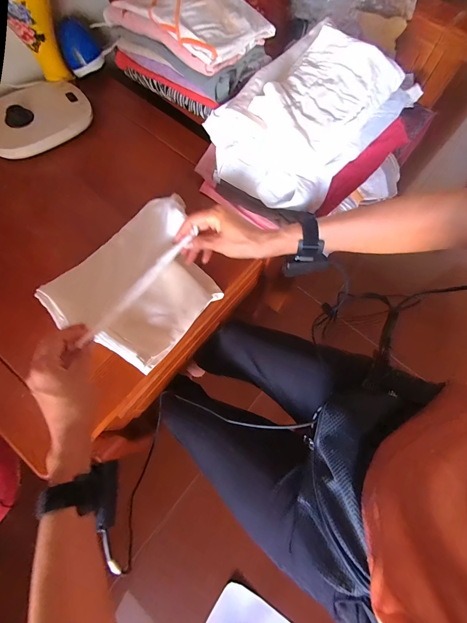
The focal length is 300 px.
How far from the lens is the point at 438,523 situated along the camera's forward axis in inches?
7.66

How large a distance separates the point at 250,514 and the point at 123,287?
43.0 cm

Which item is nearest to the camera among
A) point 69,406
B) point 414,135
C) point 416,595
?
point 416,595

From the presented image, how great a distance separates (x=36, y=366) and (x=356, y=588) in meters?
0.448

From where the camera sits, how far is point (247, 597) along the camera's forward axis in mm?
820

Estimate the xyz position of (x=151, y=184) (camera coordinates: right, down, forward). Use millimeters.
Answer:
(-167, -257, 598)

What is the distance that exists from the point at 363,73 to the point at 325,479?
0.591 meters

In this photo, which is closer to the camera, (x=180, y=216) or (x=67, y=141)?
(x=180, y=216)

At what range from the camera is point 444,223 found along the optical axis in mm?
347

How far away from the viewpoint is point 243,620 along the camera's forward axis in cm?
80.9

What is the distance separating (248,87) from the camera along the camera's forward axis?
0.468 meters

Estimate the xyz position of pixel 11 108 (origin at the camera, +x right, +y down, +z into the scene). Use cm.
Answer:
(-44.1, -40.3, 58.6)

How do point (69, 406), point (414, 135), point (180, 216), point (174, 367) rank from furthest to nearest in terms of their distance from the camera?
point (414, 135) > point (174, 367) > point (180, 216) > point (69, 406)

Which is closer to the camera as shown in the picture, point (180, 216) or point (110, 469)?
point (110, 469)

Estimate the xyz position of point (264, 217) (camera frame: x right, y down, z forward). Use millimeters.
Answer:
(57, -173, 541)

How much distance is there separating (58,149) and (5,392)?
484 millimetres

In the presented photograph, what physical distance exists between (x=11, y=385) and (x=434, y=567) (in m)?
0.554

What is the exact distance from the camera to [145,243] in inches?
20.33

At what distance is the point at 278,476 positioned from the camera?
0.491 metres

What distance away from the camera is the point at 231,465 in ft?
1.703

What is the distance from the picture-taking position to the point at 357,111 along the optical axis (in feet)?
1.454

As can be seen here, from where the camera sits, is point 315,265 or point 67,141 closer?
point 315,265

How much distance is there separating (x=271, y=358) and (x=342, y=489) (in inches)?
9.72
